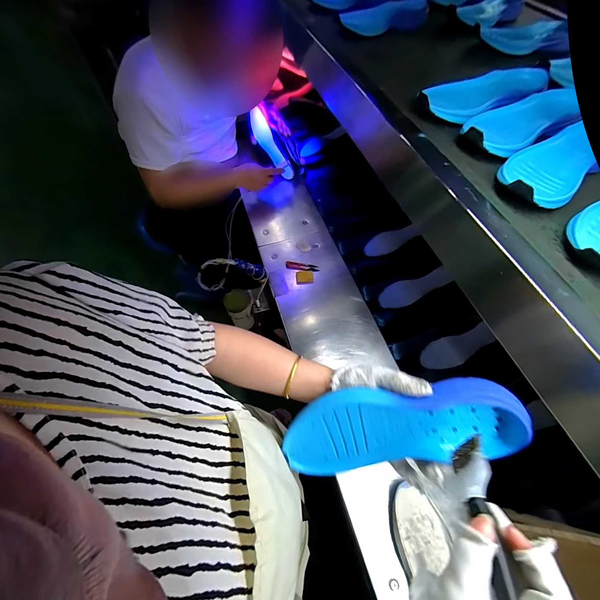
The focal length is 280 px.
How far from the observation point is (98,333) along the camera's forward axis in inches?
7.81

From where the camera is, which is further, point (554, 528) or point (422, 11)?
point (422, 11)

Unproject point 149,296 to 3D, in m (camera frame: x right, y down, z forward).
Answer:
(-0.149, -0.004, 0.277)

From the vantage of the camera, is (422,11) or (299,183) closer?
(422,11)

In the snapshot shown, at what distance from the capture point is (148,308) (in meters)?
0.265

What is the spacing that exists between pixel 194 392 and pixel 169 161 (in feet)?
2.679

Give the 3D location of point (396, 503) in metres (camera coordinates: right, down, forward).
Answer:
(0.186, 0.392, 0.543)

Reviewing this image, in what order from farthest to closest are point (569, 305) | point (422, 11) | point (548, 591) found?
1. point (422, 11)
2. point (569, 305)
3. point (548, 591)

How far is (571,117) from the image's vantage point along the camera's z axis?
1.486 ft

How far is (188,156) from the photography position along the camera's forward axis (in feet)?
2.873

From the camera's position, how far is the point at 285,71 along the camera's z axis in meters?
1.489

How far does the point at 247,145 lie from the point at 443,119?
0.983 m

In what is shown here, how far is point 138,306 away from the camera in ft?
0.834

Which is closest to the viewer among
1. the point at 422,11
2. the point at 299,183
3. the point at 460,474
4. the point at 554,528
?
the point at 460,474

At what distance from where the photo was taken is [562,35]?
2.260 feet

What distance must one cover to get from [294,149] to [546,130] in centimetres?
76.2

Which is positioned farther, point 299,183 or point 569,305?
point 299,183

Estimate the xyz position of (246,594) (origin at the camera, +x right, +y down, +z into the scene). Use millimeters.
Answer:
(-36, 198, 189)

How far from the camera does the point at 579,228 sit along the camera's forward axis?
357mm

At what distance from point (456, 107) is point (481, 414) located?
0.498 m

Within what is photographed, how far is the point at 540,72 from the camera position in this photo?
53.1cm

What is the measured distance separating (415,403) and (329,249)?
0.662 metres

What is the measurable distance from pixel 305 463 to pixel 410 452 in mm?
126
